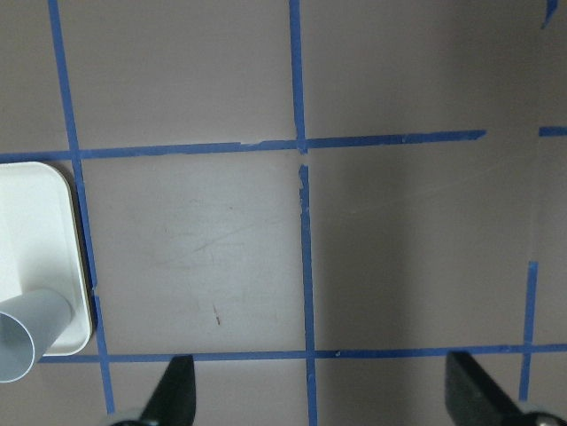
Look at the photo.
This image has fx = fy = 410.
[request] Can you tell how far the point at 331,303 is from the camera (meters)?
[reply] roughly 0.455 meters
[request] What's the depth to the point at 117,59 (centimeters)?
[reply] roughly 41.4 centimeters
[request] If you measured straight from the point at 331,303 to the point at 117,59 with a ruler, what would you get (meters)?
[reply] roughly 0.340 meters
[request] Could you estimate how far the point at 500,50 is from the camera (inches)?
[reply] roughly 15.7 inches
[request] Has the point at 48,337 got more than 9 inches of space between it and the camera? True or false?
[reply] true
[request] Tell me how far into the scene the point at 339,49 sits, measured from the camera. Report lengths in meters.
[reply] roughly 0.404 meters
